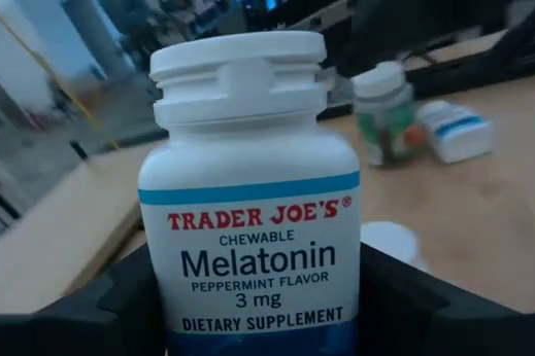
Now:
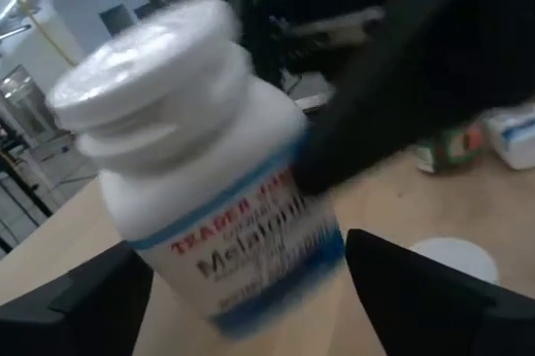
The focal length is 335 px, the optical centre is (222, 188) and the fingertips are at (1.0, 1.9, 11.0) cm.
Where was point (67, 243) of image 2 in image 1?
[50, 240]
